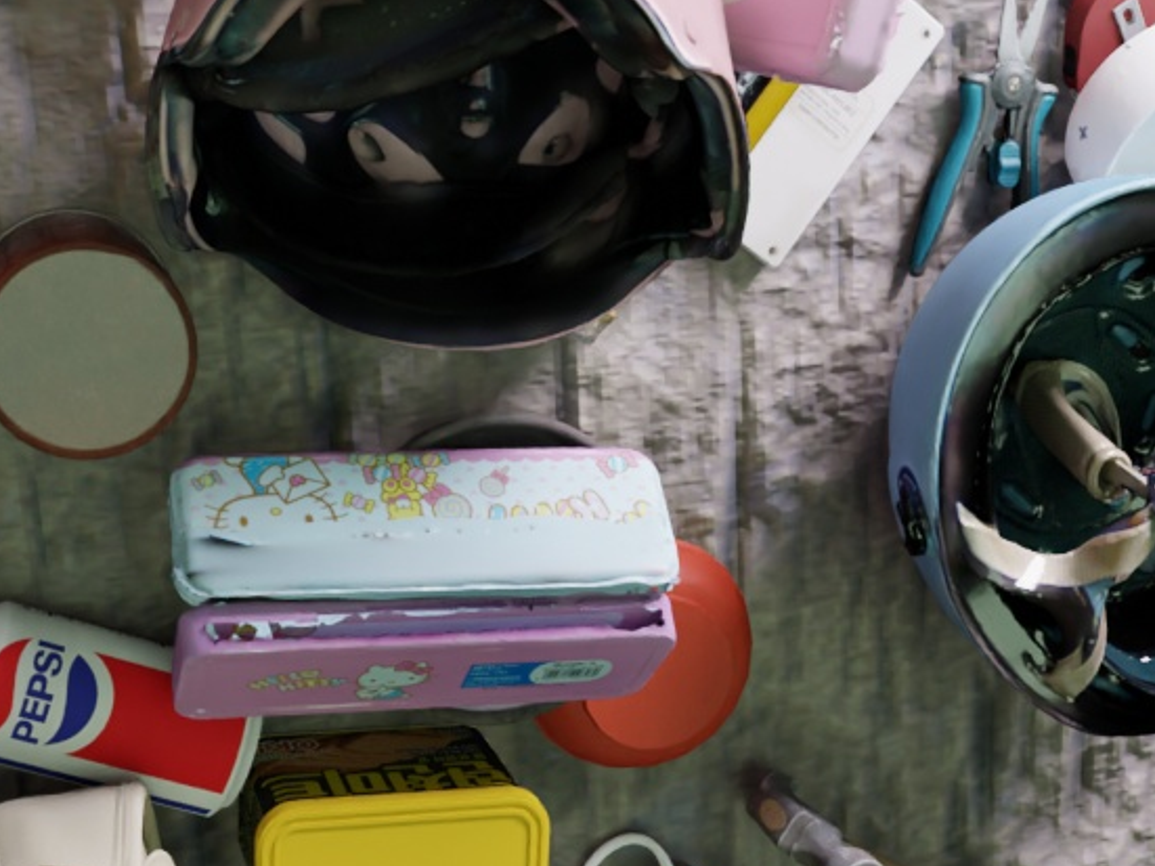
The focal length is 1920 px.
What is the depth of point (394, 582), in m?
0.779
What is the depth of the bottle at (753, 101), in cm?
86.1
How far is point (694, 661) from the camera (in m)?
0.921
